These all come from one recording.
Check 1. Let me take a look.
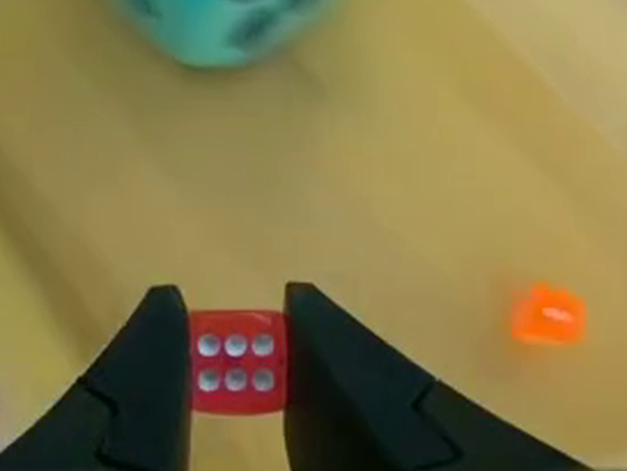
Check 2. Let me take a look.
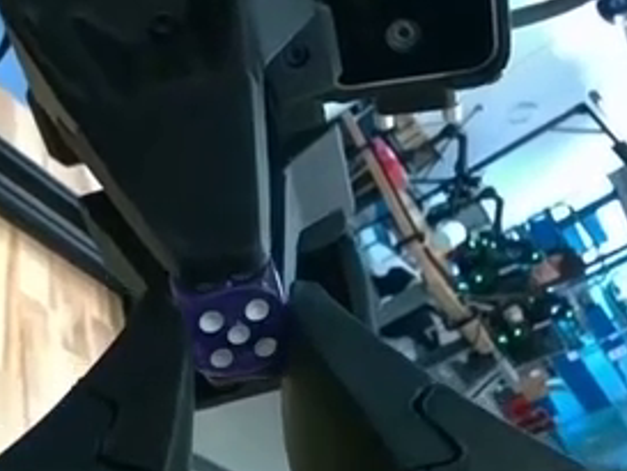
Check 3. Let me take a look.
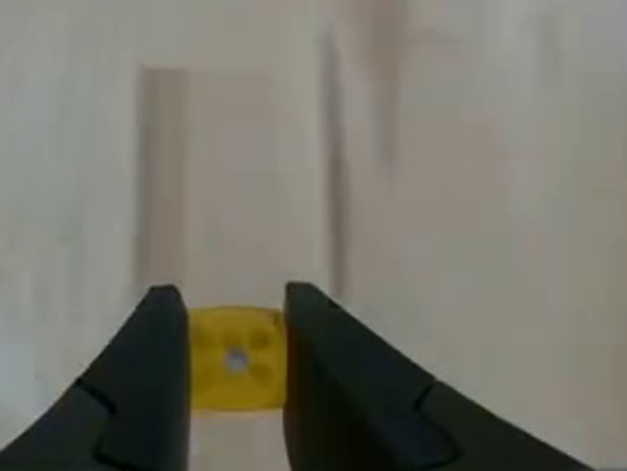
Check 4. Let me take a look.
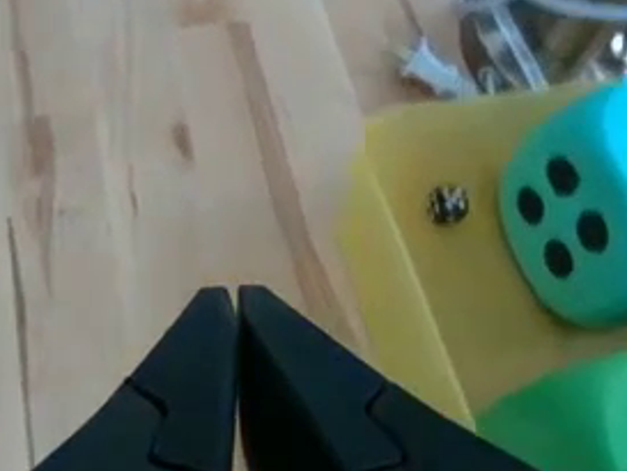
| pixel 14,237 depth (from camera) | 30.8 cm |
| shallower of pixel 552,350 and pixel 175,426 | pixel 175,426 |
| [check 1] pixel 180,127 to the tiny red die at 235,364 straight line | 14.9 cm |
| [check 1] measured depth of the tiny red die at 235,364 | 10.4 cm |
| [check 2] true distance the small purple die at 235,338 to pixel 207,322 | 0.4 cm |
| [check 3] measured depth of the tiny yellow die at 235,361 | 10.4 cm |
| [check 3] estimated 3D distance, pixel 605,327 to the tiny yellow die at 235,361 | 11.2 cm |
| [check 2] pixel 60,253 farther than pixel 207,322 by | 55.5 cm |
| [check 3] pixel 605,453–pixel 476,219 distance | 5.8 cm |
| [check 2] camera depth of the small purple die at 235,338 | 10.0 cm |
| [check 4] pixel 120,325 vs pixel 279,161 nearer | pixel 120,325 |
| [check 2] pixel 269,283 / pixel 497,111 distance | 456.9 cm |
